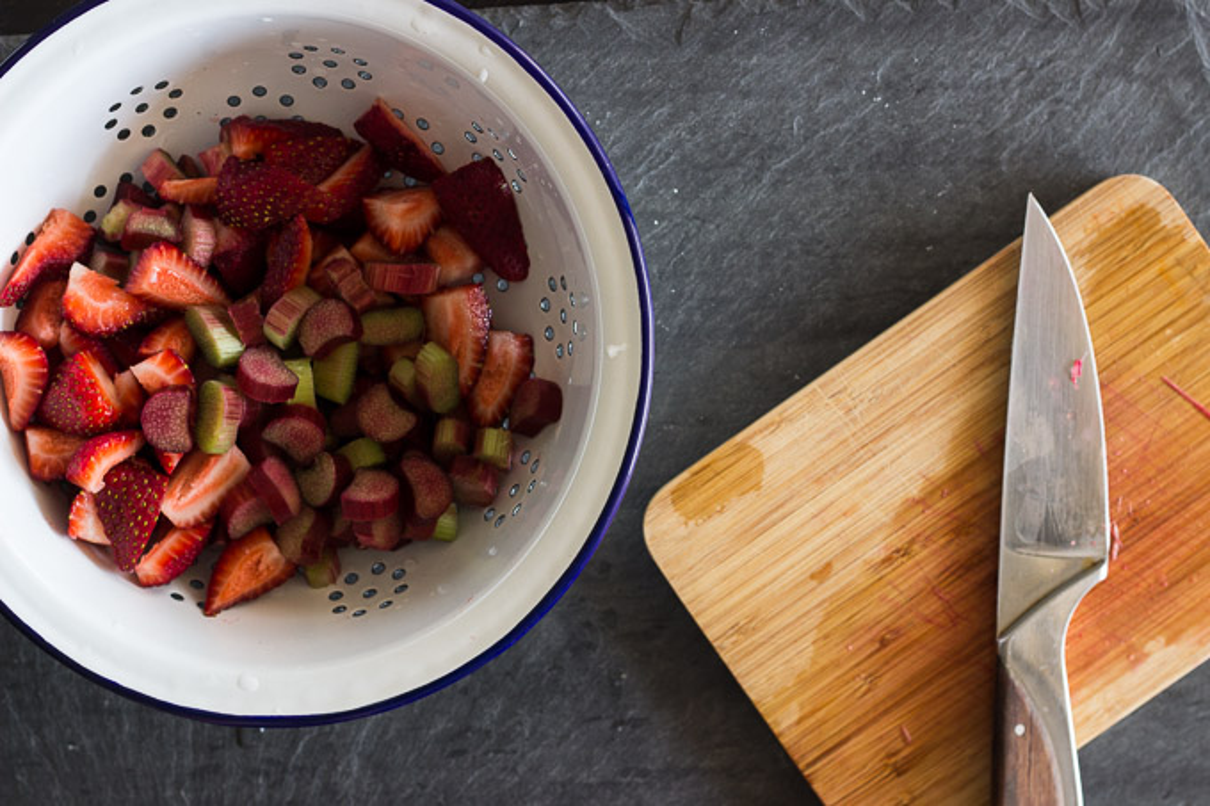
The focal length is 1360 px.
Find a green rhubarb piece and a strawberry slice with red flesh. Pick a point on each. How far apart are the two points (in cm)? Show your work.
Green rhubarb piece: pixel (217, 417), depth ≈ 42.3 cm
Strawberry slice with red flesh: pixel (486, 216), depth ≈ 43.6 cm
Difference across the image ≈ 10.4 cm
Depth difference = 43.6 - 42.3 = 1.3 cm
Distance = sqrt(difference across the image^2 + depth difference^2) = sqrt(10.4^2 + 1.3^2) = 10.5 cm
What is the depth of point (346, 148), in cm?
44.3
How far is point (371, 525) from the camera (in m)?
0.433
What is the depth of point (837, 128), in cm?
49.0
